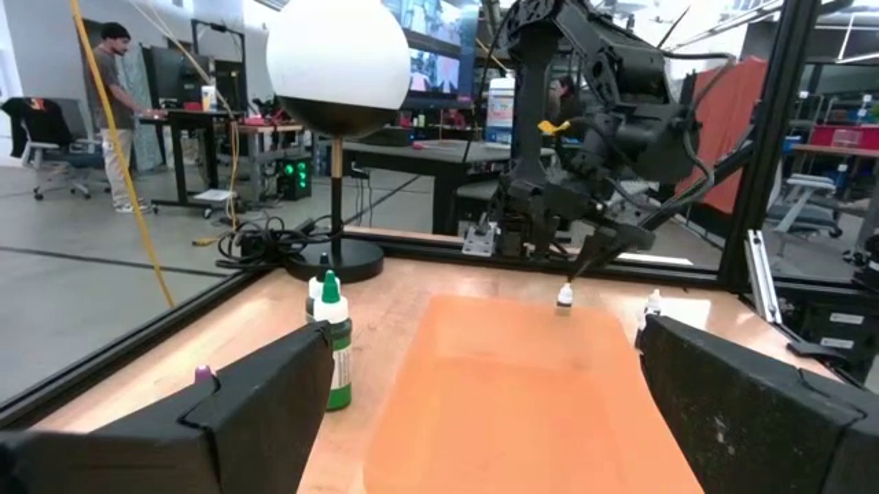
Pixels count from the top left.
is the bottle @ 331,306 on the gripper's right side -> No
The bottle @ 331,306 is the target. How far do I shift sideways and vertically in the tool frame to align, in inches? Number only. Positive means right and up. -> [-4.0, -4.3]
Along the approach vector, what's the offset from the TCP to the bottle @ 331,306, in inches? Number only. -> 8.8
